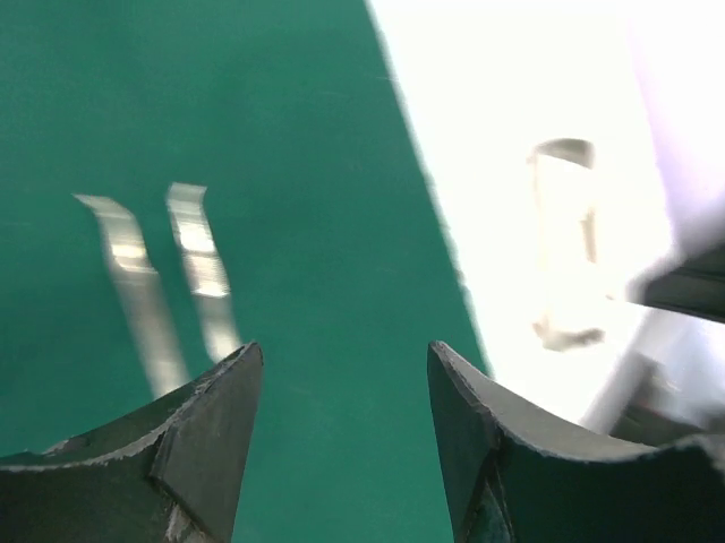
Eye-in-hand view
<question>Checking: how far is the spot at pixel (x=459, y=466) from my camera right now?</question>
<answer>About 10.3 centimeters.</answer>
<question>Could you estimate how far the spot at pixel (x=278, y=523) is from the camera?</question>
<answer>Maybe 26.4 centimeters.</answer>
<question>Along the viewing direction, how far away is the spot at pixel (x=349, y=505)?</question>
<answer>Roughly 29.5 centimeters from the viewpoint.</answer>
